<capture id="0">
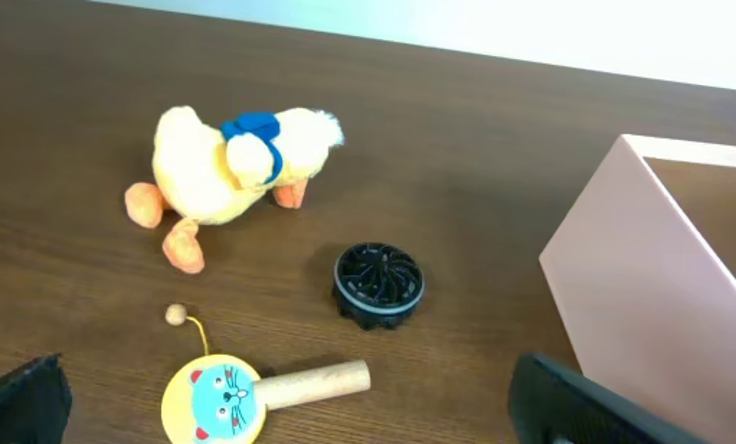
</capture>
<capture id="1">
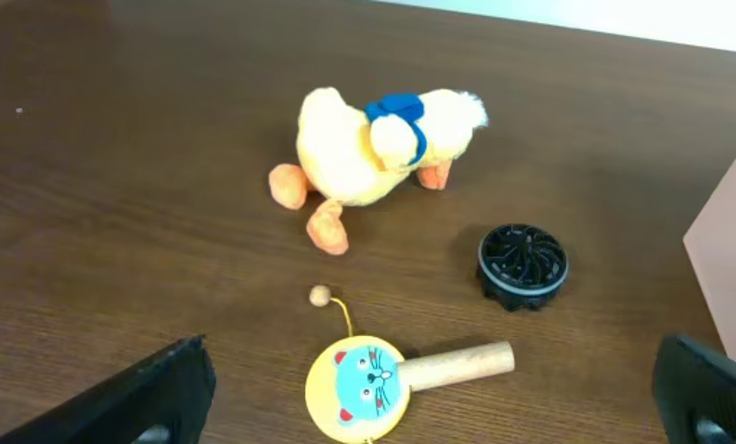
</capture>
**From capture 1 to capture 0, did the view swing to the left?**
No.

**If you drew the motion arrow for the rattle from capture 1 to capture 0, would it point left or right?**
Left.

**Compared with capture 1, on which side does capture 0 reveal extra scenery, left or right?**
Right.

